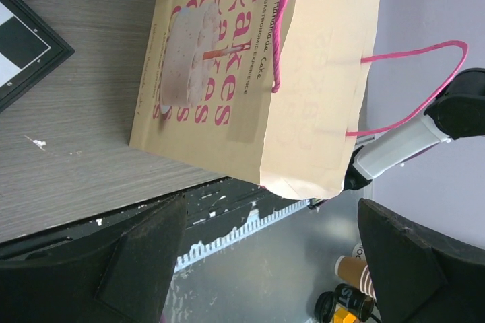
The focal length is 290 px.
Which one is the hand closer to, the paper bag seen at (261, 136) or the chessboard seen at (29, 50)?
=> paper bag
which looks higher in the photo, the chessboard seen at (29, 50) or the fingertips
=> the chessboard seen at (29, 50)
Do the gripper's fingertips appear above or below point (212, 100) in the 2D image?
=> below
